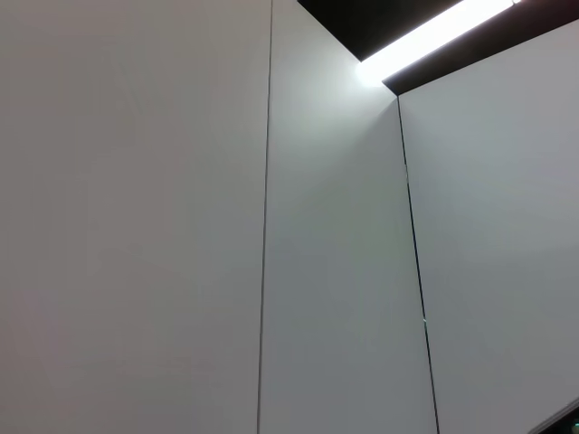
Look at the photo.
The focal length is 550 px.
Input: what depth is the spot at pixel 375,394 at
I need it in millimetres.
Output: ~829 mm
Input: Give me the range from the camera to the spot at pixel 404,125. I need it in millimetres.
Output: ~1254 mm
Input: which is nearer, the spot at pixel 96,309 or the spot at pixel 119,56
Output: The spot at pixel 96,309
